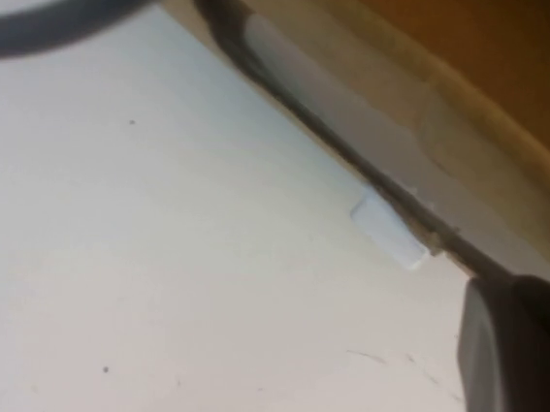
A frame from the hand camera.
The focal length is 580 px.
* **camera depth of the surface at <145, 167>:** 401 millimeters
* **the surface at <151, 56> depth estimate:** 420 millimeters
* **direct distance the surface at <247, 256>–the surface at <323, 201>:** 62 millimeters
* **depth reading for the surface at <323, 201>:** 385 millimeters
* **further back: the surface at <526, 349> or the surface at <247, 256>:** the surface at <247, 256>
